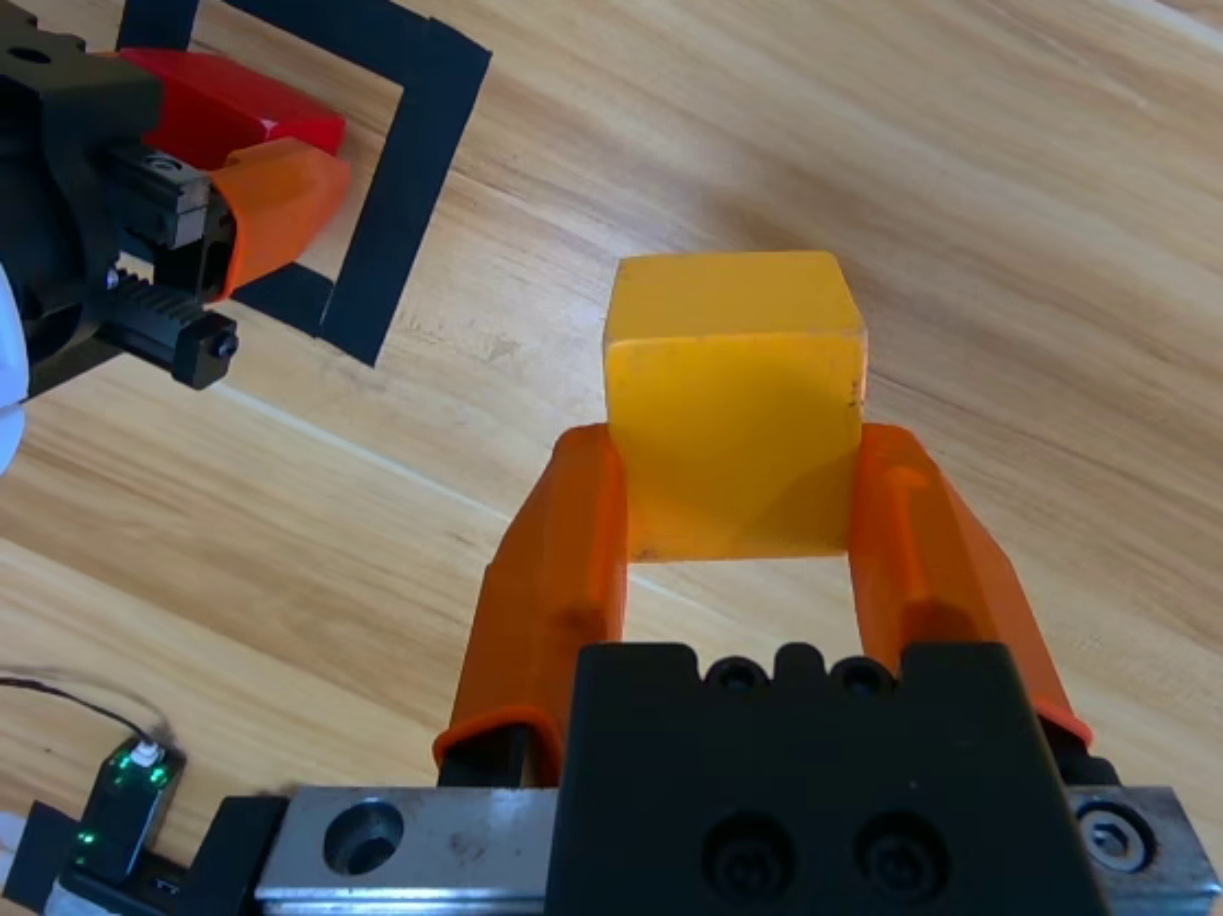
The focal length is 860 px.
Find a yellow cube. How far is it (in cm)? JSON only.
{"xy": [733, 351], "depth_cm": 12.6}
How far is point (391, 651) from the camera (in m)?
0.30
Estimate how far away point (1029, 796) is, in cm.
6.8
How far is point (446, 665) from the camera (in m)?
0.30
